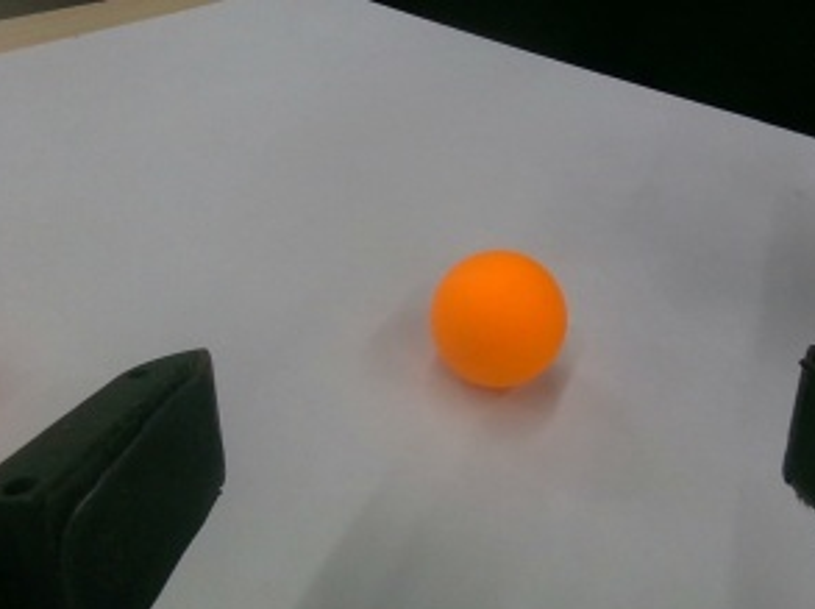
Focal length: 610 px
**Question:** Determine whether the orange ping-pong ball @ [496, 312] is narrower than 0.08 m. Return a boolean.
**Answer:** true

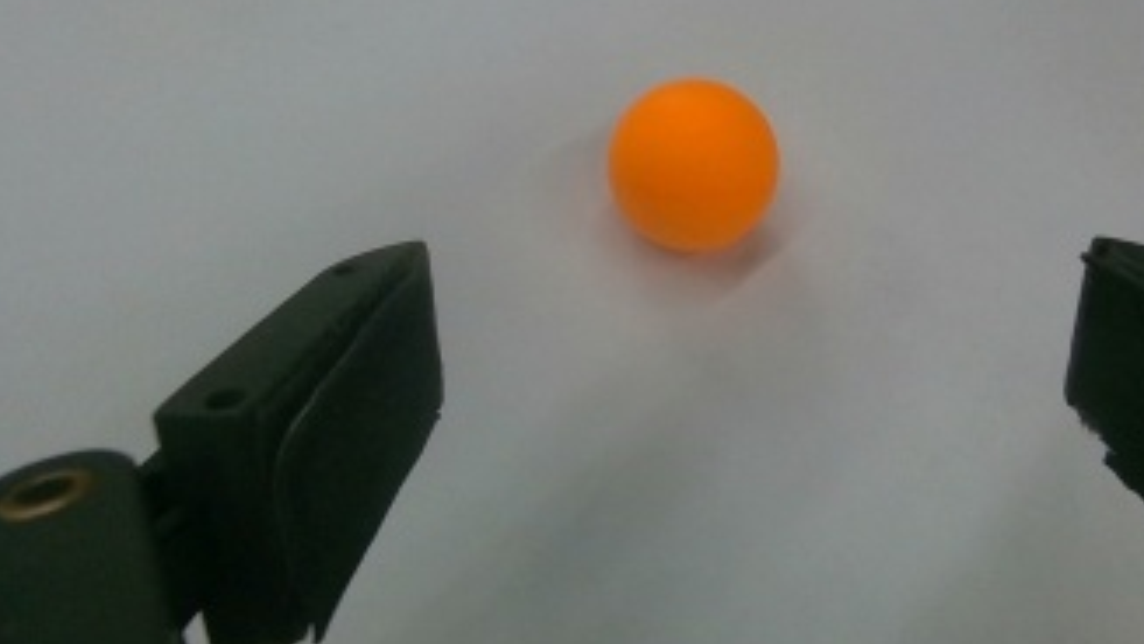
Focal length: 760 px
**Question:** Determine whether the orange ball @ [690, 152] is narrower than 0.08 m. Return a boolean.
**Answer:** true

